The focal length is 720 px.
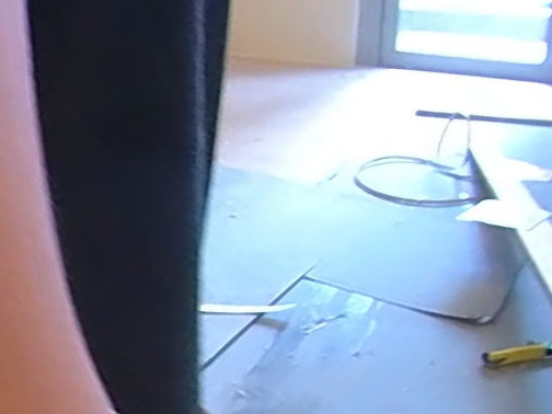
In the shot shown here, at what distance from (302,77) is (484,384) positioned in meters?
1.68

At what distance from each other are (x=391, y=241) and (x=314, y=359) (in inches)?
17.43

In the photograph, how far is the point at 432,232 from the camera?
1.43 m

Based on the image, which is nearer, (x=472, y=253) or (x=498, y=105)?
(x=472, y=253)

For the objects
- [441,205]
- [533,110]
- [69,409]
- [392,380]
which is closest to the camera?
[69,409]

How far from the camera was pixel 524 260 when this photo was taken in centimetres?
125.0

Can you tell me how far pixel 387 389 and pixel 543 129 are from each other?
4.156ft

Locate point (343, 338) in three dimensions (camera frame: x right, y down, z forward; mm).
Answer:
(109, 213, 1172)

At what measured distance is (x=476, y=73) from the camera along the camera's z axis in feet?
8.43

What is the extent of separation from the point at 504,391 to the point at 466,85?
5.718 feet

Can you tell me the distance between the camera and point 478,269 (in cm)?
132.1

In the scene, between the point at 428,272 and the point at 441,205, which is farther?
the point at 441,205

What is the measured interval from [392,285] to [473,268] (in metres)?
0.20

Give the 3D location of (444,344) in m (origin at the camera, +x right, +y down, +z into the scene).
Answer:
(0.266, 0.218, 1.155)

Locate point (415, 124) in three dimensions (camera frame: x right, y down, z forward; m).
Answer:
(0.451, -0.267, 2.354)

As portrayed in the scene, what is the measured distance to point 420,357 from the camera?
114.1 centimetres

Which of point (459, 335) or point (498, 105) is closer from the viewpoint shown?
point (459, 335)

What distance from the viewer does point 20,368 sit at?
0.09 m

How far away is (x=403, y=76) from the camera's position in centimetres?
260.9

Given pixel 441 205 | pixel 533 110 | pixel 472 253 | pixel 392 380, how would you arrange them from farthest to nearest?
pixel 533 110 → pixel 441 205 → pixel 472 253 → pixel 392 380

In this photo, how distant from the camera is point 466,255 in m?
1.34

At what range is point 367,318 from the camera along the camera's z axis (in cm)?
122.0

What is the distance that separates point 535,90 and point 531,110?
10.5cm
